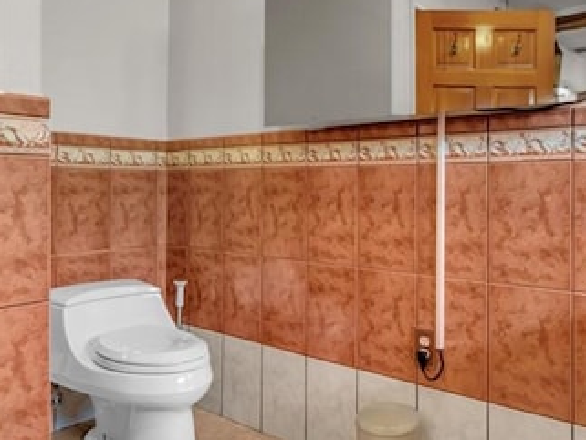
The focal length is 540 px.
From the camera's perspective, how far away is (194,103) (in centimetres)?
260

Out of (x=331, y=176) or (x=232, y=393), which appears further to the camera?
(x=232, y=393)

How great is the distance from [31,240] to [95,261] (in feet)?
3.58

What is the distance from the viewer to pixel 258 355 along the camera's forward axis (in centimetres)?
237

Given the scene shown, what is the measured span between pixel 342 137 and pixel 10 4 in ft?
3.75

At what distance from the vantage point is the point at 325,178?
209 cm

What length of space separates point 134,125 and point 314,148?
100cm

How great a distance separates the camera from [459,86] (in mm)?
1647

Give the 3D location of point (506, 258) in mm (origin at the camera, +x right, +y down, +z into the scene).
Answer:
(656, 114, 1638)

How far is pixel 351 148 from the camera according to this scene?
2012mm

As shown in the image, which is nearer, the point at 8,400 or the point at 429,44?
the point at 8,400

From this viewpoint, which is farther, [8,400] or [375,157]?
[375,157]

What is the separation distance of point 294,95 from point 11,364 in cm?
128

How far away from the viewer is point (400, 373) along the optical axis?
1910 mm

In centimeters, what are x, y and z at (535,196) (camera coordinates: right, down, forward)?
(72, -7, 158)

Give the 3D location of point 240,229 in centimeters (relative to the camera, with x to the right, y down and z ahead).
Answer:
(-23, 3, 241)

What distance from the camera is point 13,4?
137 centimetres

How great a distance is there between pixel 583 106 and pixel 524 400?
2.89ft

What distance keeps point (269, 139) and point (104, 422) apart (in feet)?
4.27

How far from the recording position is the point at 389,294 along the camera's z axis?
1927 mm

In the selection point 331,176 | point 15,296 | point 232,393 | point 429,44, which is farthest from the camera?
point 232,393

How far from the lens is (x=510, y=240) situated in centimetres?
163

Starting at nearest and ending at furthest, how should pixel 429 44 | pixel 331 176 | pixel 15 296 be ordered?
pixel 15 296
pixel 429 44
pixel 331 176
